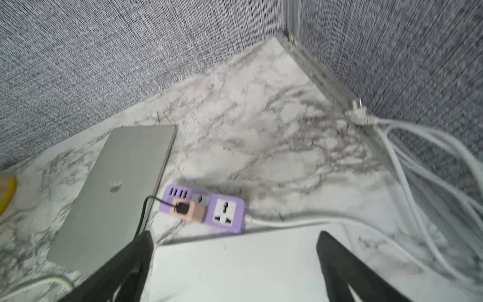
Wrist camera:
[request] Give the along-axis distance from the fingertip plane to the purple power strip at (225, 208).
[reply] About 144mm.
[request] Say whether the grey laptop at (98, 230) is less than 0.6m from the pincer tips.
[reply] Yes
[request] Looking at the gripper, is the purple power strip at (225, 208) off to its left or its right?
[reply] For the purple power strip at (225, 208), it's left.
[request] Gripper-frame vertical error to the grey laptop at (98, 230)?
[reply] Move the gripper 208mm down.
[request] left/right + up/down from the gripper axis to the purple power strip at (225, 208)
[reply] Shift 19mm left and 120mm down.
